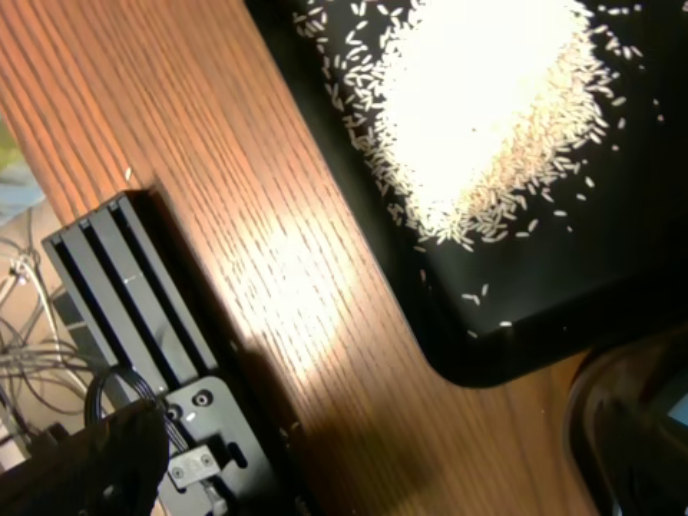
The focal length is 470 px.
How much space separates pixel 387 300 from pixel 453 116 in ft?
0.321

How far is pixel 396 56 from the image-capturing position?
0.221 m

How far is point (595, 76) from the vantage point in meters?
0.204

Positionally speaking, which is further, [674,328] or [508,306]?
[508,306]

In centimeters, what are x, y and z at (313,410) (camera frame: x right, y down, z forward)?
(-1.7, 8.6, 26.4)

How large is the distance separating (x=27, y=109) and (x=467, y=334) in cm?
27.1

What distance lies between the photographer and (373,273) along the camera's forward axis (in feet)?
0.801

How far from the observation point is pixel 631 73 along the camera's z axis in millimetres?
201

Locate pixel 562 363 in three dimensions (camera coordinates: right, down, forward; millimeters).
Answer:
(112, 54, 229)

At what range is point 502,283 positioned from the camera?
22.7 cm

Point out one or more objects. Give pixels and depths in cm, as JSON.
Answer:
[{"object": "black rail", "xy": [145, 330], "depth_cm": 25.6}, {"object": "black tray", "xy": [661, 258], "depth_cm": 21.0}]

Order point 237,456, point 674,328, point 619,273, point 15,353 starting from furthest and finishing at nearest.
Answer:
1. point 15,353
2. point 237,456
3. point 619,273
4. point 674,328

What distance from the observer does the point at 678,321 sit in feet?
0.582

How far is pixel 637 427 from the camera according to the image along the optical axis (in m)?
0.079

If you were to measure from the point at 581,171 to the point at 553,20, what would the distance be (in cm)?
7.0

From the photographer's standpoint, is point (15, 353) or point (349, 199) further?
point (15, 353)

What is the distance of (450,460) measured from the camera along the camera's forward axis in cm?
25.2

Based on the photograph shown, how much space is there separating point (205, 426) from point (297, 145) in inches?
6.03
